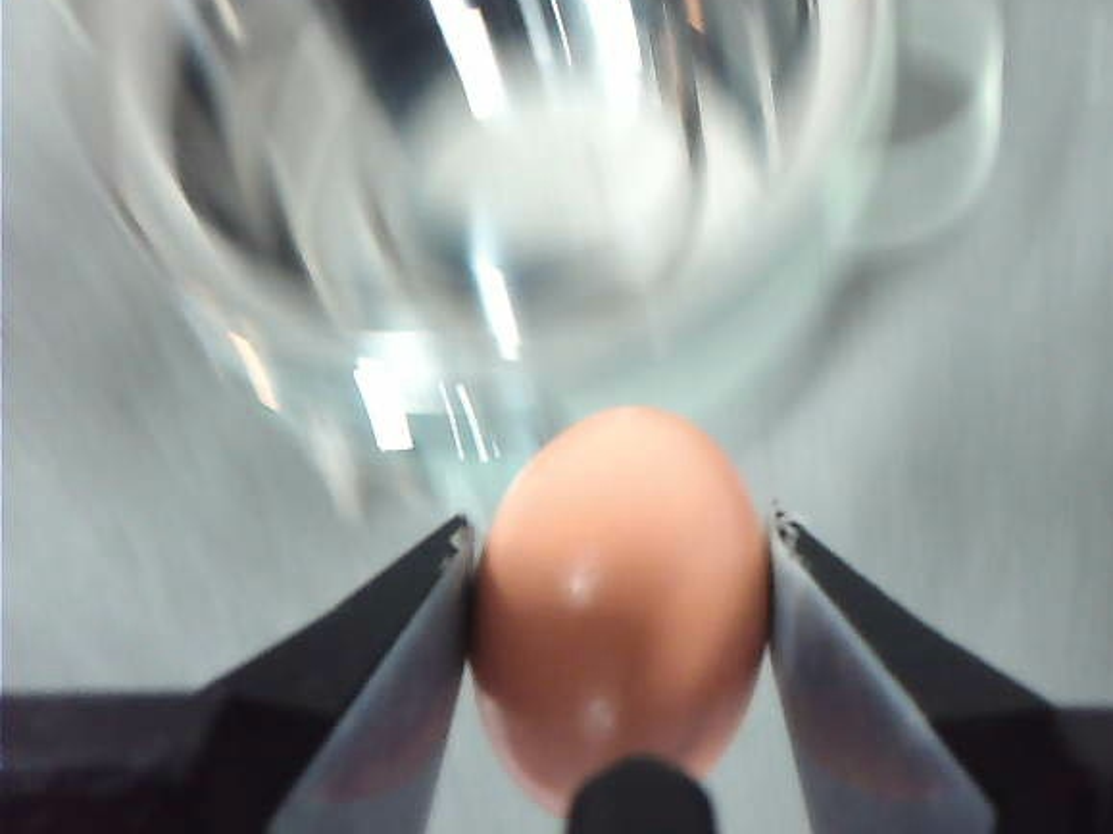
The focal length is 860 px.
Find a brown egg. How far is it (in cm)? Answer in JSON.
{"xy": [621, 604], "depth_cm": 10.2}
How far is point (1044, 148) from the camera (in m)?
0.366
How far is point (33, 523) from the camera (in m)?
0.356
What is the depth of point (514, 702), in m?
0.107
